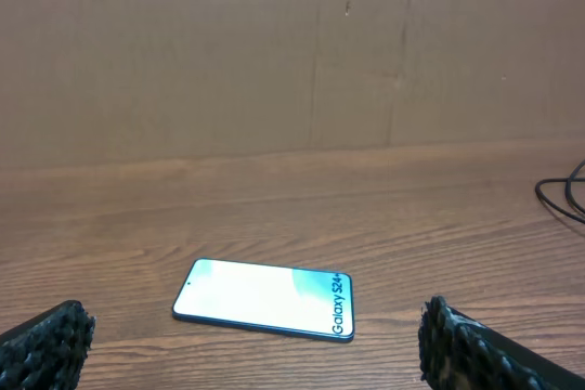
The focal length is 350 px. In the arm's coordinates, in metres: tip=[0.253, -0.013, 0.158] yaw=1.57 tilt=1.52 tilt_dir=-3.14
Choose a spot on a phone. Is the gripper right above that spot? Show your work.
Phone: pixel (245, 296)
Where the gripper would land: below the image
Gap right in the image: about -0.014 m
Gap up in the image: about 0.165 m
Image right, in the arm's axes = (cos(yaw), sin(yaw)) = (cos(1.57), sin(1.57)) = (0.001, 1.000)
Image up, in the arm's axes = (-sin(yaw), cos(yaw)) = (-1.000, 0.001)
Move = gap right * image right + gap up * image up = -0.014 * (0.001, 1.000) + 0.165 * (-1.000, 0.001) = (-0.165, -0.014) m
New position = tip + move = (0.253, -0.013) + (-0.165, -0.014) = (0.088, -0.027) m
Distance to move = sqrt((-0.165)^2 + (-0.014)^2) = 0.166 m
Lined up (within 0.02 m)? 0.166 >= 0.02, so no
